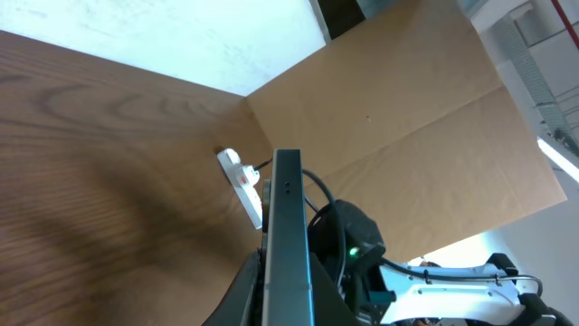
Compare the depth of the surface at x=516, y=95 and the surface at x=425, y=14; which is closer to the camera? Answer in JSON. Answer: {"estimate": "surface at x=425, y=14"}
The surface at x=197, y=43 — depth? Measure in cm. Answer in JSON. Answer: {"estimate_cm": 63.7}
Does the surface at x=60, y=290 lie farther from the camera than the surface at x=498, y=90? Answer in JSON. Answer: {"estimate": false}
